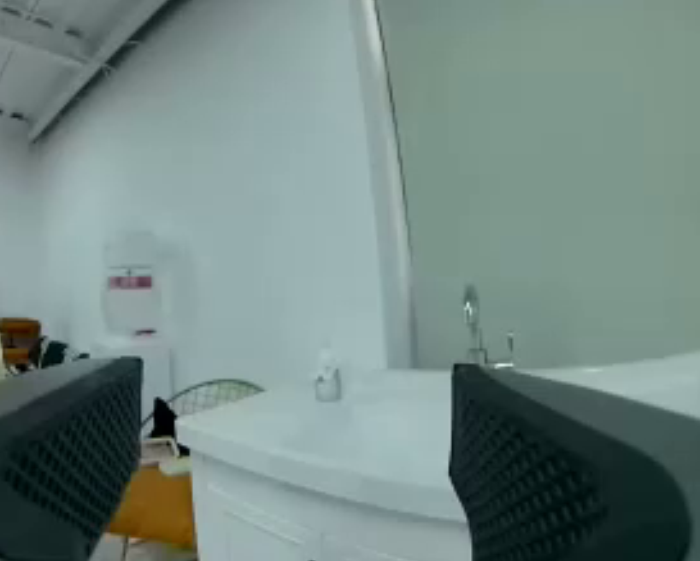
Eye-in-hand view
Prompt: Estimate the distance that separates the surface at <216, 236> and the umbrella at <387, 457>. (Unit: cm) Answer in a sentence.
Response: I can't tell, because I don't see any umbrella.

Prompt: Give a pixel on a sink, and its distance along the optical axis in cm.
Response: <434, 441>, 71.5 cm

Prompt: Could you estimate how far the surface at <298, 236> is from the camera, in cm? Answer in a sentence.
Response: It's about 122.5 cm away.

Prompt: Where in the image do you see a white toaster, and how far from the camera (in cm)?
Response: I can't spot any white toaster.

